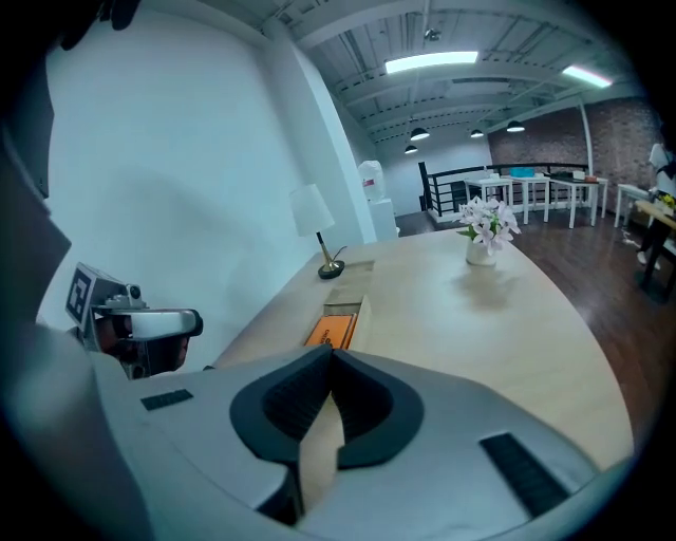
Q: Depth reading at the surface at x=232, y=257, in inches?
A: ~22 inches.
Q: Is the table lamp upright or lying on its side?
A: Upright
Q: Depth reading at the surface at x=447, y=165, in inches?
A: ~141 inches.
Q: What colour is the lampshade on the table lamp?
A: White
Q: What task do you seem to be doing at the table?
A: I seem to be handling an orange item in an open box on the table.
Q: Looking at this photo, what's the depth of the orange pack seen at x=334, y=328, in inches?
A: ~13 inches.
